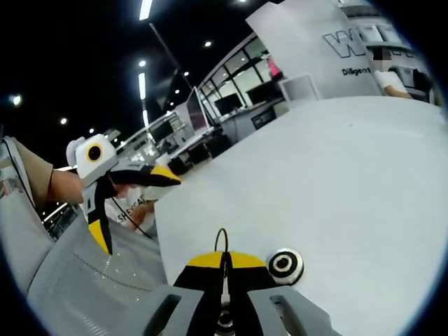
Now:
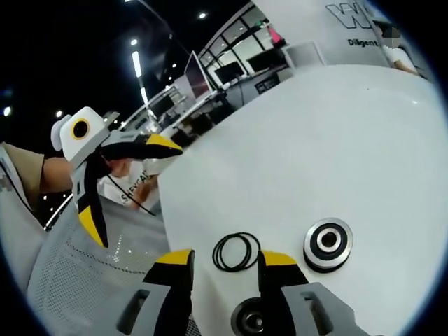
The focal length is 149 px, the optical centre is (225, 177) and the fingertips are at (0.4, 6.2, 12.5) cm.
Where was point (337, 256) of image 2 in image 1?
[288, 275]
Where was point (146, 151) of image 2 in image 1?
[150, 180]
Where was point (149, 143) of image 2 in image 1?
[153, 173]
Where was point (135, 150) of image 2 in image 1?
[140, 178]
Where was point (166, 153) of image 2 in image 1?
[166, 183]
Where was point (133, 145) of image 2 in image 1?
[139, 174]
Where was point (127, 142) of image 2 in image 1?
[134, 170]
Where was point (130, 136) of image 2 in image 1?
[137, 165]
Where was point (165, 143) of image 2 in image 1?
[166, 174]
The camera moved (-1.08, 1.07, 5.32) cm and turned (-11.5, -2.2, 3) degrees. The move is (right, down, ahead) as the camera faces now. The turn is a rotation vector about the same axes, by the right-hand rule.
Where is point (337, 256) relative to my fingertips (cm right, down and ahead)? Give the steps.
Same point in image 1: (288, 275)
Lens distortion: too large to triangulate
Depth by eye ≈ 7.2 cm
Right of the camera ≈ 8.1 cm
Down from the camera ≈ 5.7 cm
From the fingertips = (right, down, depth) - fingertips = (8.1, 5.7, 7.2) - (0.4, 6.2, 12.5) = (7.7, -0.5, -5.3) cm
Between the fingers? no
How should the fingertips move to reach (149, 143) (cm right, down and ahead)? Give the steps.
Same point in image 1: (153, 173)
Lens distortion: too large to triangulate
Depth by eye ≈ 15.7 cm
Right of the camera ≈ -9.1 cm
Down from the camera ≈ -4.0 cm
From the fingertips = (right, down, depth) - fingertips = (-9.1, -4.0, 15.7) - (0.4, 6.2, 12.5) = (-9.5, -10.2, 3.2) cm
Between the fingers? no
